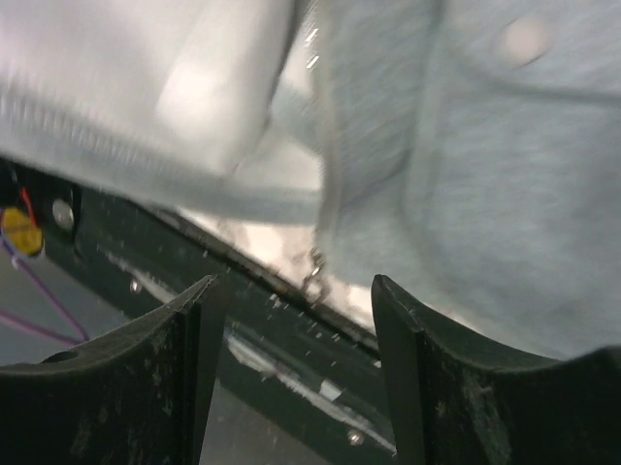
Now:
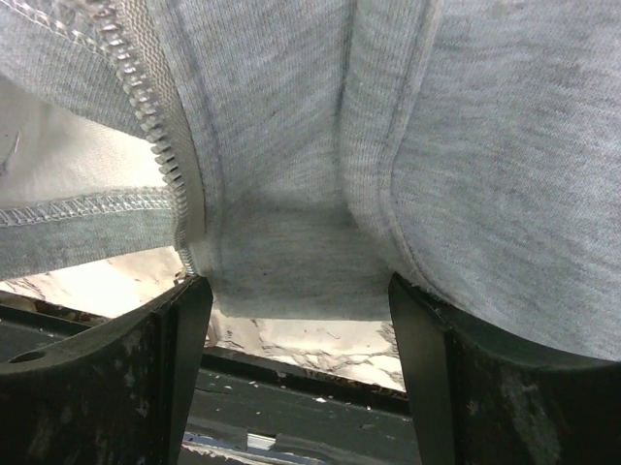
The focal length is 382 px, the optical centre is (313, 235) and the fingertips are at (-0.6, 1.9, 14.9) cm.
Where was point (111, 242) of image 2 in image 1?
[277, 216]
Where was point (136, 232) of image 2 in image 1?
[294, 210]
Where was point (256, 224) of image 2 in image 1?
[359, 222]
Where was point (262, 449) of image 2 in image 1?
[329, 398]
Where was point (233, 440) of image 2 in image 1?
[311, 382]
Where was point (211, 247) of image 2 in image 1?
[331, 235]
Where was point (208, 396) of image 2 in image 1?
[303, 340]
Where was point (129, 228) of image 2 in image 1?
[289, 210]
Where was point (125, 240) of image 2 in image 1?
[285, 216]
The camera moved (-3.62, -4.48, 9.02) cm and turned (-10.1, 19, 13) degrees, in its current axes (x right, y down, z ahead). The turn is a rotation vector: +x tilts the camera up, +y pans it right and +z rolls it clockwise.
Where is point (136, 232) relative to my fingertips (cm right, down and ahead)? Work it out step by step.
Same point in image 1: (294, 210)
Lens distortion: small
Corrected for the turn = (294, 210) rotated by (10.1, -19, -13) degrees = (144, 157)
Disparity in y = 157 − 232 = -75 px
Pixels from centre = 157 − 235 = -78 px
Depth = (focal length × move down − pixels from centre × move ahead) / disparity = (382 × (-4.48) − (-78) × 9.02) / (-75) = (-1711.36 − (-703.56)) / (-75) = -1007.8 / (-75) = 13.4 cm
Right of the camera = (x − centre x) × depth / focal length = (136 − 313) × 13.4 / 382 = -6.2 cm
Down from the camera = (y − centre y) × depth / focal length = (232 − 235) × 13.4 / 382 = -0.1 cm
Offset = (right, down, depth) − fingertips = (-6.2, -0.1, 13.4) − (-0.6, 1.9, 14.9) = (-5.6, -2.0, -1.5) cm
Is that point where the fingertips would close? no
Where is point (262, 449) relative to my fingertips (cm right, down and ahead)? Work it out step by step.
Same point in image 1: (329, 398)
Lens distortion: small
Corrected for the turn = (329, 398) rotated by (10.1, -19, -13) degrees = (231, 333)
Disparity in y = 333 − 449 = -116 px
Pixels from centre = 333 − 235 = 98 px
Depth = (focal length × move down − pixels from centre × move ahead) / disparity = (382 × (-4.48) − 98 × 9.02) / (-116) = (-1711.36 − 883.96) / (-116) = -2595.32 / (-116) = 22.4 cm
Right of the camera ≈ -3.0 cm
Down from the camera ≈ 12.8 cm
Offset = (right, down, depth) − fingertips = (-3.0, 12.8, 22.4) − (-0.6, 1.9, 14.9) = (-2.4, 10.9, 7.5) cm
Is that point where the fingertips would close? no
